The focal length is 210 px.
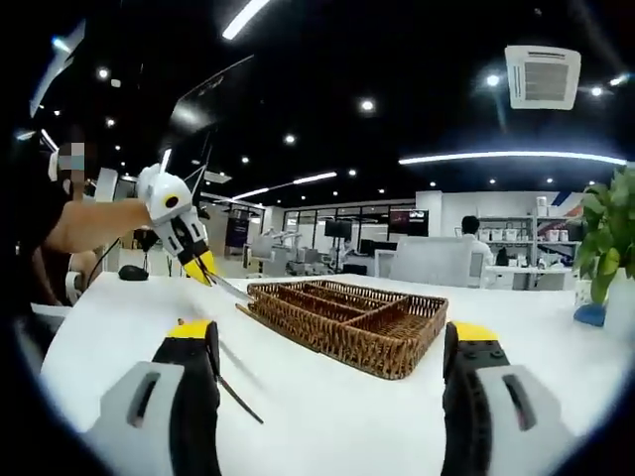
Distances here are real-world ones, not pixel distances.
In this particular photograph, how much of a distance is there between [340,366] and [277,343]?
0.105m

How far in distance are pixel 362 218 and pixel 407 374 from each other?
5036mm

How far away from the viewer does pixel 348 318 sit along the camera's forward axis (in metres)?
0.327

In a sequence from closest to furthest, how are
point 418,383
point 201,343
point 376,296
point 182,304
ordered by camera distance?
1. point 201,343
2. point 418,383
3. point 182,304
4. point 376,296

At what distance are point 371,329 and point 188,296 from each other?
16.36 inches

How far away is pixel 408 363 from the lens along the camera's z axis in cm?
18.9

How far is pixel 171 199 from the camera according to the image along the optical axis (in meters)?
0.232

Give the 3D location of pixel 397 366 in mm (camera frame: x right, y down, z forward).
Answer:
(76, 149, 186)

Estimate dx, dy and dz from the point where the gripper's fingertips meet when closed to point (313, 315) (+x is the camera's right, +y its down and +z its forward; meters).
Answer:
(-0.032, 0.060, 0.142)

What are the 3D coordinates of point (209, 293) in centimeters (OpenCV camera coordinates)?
(-31.4, 16.3, 47.2)

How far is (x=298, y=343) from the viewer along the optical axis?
0.924ft

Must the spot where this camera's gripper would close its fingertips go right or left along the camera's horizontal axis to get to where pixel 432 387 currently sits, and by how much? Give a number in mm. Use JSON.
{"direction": "right", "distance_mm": 104}

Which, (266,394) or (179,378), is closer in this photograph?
(179,378)

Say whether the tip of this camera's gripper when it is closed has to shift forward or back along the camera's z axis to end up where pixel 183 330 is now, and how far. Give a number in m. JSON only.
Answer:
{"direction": "back", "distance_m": 0.051}

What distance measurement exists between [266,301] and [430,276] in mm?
929

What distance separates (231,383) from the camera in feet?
0.500

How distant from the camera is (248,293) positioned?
1.302ft

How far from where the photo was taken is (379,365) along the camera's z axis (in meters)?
0.196

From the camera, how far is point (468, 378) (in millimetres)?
49

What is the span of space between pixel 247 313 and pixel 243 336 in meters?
0.103

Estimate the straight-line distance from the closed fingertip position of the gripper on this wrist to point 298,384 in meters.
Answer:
0.124

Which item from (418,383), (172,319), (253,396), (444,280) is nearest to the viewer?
(253,396)

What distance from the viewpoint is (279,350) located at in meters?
0.252

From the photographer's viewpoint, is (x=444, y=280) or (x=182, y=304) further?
(x=444, y=280)

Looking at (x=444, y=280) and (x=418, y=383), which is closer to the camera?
(x=418, y=383)

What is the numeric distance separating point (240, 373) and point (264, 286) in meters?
0.273

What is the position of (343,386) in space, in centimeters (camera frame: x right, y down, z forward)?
(1.6, 16.5, 17.8)
